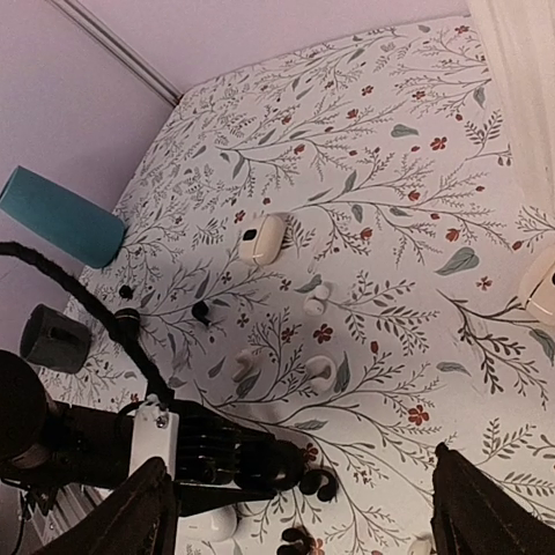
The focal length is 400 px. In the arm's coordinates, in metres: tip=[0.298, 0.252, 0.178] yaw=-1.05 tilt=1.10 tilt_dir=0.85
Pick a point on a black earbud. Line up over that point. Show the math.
Black earbud: pixel (320, 482)
Spot straight below the gripper: (450, 477)
Gap right in the picture: about -0.093 m
Gap up in the picture: about 0.006 m
Picture right, in the arm's axes = (cos(yaw), sin(yaw)) = (cos(-1.05), sin(-1.05)) = (0.498, -0.867)
Picture up, in the arm's axes = (-sin(yaw), cos(yaw)) = (0.867, 0.498)
Move = gap right * picture right + gap up * picture up = -0.093 * (0.498, -0.867) + 0.006 * (0.867, 0.498) = (-0.041, 0.084) m
Goal = tip + move = (0.298, 0.252) + (-0.041, 0.084) = (0.257, 0.336) m
Distance to move = sqrt((-0.041)^2 + 0.084^2) = 0.093 m
Lined up before the move (within 0.02 m)? 0.093 >= 0.02, so no
